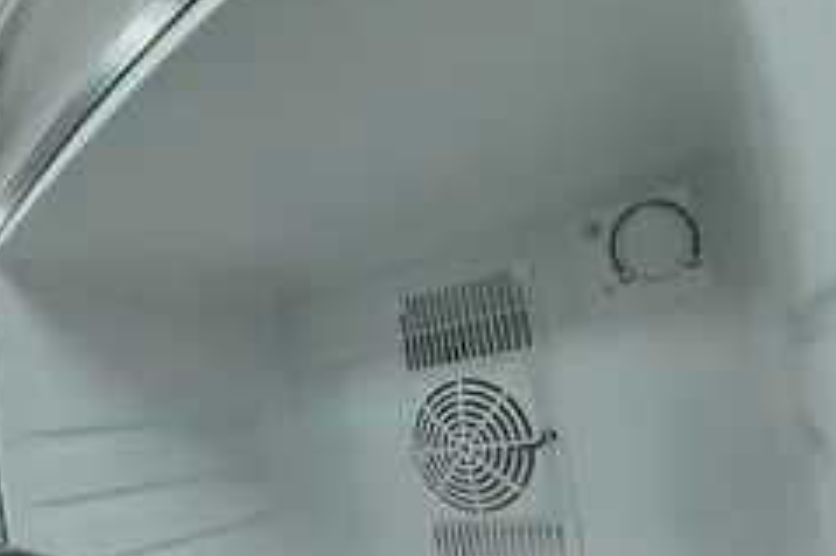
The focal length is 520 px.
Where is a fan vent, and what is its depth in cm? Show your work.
Pixel: (484, 438)
Edges: (424, 396), (523, 495)
Size in pixels = √((523 − 424)² + (495 − 396)²) = 140 px
Physical size ≈ 8.2 cm
Distance from the camera = focal length × physical size / size in pixels = 520 × 8.2 / 140 = 30.5 cm
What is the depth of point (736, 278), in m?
0.226
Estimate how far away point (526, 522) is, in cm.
28.6
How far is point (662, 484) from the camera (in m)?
0.245
